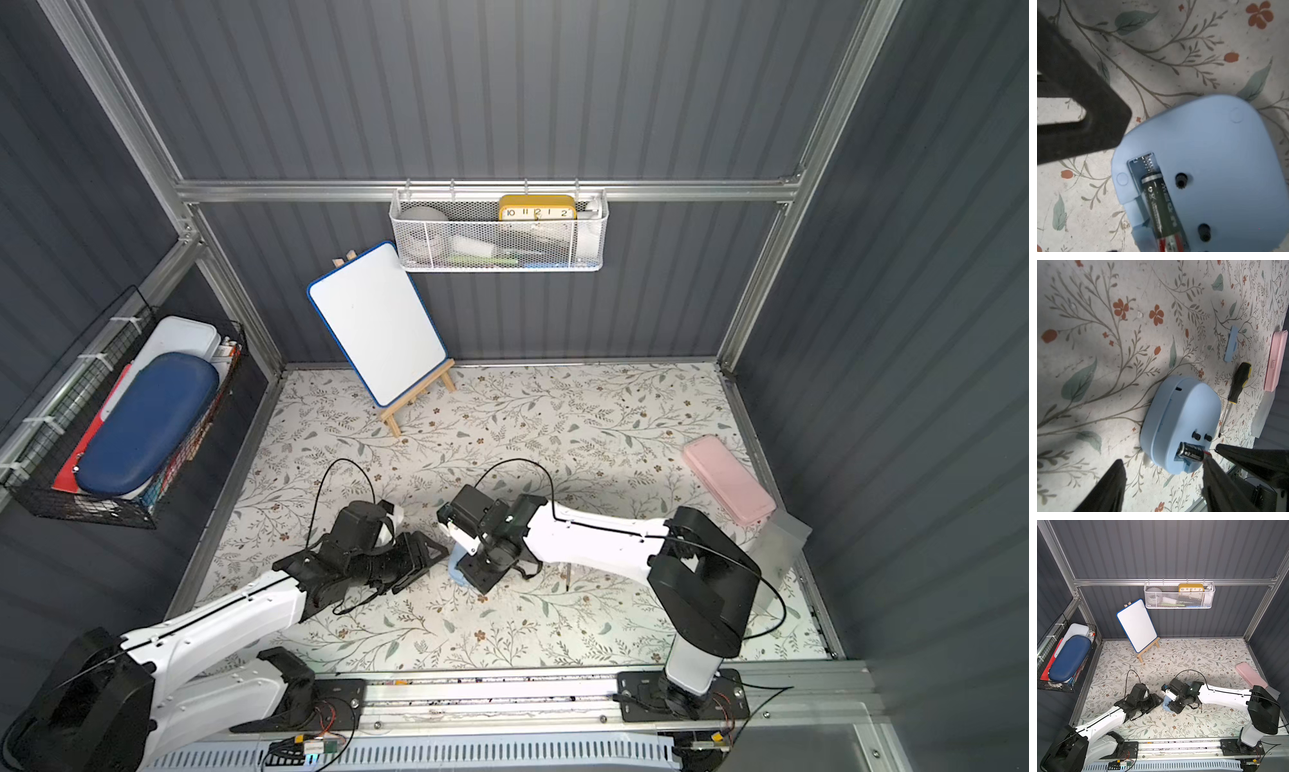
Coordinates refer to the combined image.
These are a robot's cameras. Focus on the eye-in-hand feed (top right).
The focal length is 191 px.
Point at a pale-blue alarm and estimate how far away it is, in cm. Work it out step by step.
Position in the image: (1218, 168)
Edge pixels: (1127, 216), (1277, 159)
Size in pixels = √((1277 − 1127)² + (216 − 159)²) = 160 px
Actual size ≈ 8.6 cm
Depth = focal length × actual size / size in pixels = 191 × 8.6 / 160 = 10.3 cm
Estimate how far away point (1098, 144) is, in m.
0.067
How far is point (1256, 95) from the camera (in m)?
0.132
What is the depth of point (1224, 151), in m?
0.097
